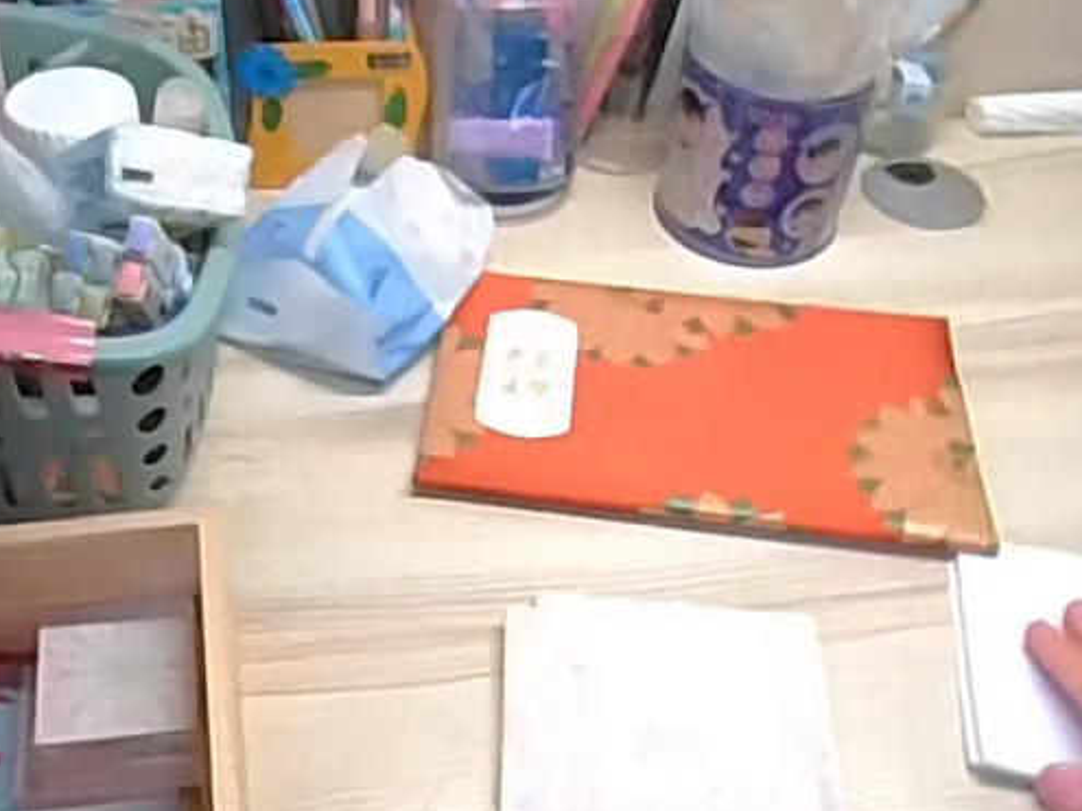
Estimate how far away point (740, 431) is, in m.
0.522
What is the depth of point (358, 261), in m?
0.543
